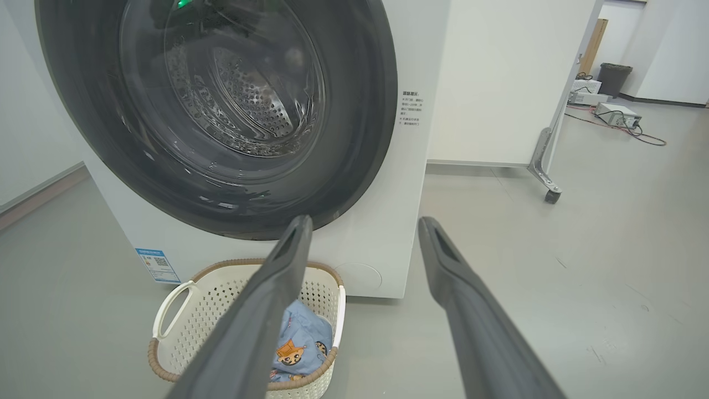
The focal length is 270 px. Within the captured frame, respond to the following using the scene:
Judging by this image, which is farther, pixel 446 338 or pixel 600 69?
pixel 600 69

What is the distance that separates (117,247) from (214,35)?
70.7 cm

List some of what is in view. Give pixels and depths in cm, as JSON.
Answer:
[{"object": "basket", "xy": [183, 333], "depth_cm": 44.8}, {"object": "door", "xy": [360, 138], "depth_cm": 36.1}]

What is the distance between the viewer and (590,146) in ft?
4.667

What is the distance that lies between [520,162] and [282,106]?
100.4 cm

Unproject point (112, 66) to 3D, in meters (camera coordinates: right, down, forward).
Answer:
(-0.301, -0.163, 0.328)

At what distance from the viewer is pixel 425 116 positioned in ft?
1.204

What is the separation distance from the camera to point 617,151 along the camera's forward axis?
4.506 feet

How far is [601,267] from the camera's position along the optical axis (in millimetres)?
701

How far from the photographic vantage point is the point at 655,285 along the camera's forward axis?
64.9cm

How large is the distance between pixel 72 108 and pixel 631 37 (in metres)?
3.801

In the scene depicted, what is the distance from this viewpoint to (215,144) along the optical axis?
0.435 meters

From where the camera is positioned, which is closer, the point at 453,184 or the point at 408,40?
the point at 408,40

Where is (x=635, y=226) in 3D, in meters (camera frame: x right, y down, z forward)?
(0.924, 0.098, 0.850)

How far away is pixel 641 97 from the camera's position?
2.317m

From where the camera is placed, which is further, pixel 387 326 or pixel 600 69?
pixel 600 69

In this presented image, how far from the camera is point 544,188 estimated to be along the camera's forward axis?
103.8 cm
